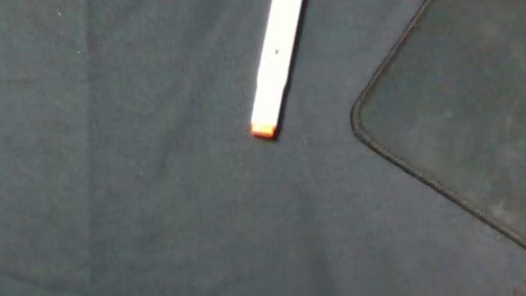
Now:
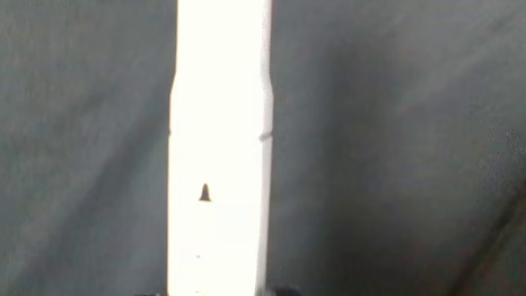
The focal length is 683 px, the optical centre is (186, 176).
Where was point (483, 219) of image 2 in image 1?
[421, 7]
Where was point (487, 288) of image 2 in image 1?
[422, 47]
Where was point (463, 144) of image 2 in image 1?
out of view
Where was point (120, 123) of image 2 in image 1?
out of view
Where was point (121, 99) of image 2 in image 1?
out of view
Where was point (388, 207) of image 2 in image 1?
out of view
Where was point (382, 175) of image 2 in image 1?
out of view
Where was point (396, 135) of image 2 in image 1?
out of view
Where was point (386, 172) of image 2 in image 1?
out of view
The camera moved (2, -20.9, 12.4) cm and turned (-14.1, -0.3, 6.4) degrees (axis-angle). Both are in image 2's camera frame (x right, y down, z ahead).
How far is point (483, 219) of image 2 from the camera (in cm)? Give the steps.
In image 1: (421, 7)
Lens distortion: small
Corrected for the turn = (421, 7) rotated by (14.1, 0.3, -6.4) degrees = (417, -217)
Disparity in y = -217 - 219 = -436 px
Pixels from centre = -217 - 176 = -393 px
Depth = (focal length * move down - pixels from centre * move ahead) / disparity = (683 * (-20.9) - (-393) * 12.4) / (-436) = (-14274.7 - (-4873.2)) / (-436) = -9401.5 / (-436) = 21.6 cm
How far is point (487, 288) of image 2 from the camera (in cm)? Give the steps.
In image 1: (422, 47)
Lens distortion: small
Corrected for the turn = (422, 47) rotated by (14.1, 0.3, -6.4) degrees = (420, -169)
Disparity in y = -169 - 288 = -457 px
Pixels from centre = -169 - 176 = -345 px
Depth = (focal length * move down - pixels from centre * move ahead) / disparity = (683 * (-20.9) - (-345) * 12.4) / (-457) = (-14274.7 - (-4278)) / (-457) = -9996.7 / (-457) = 21.9 cm
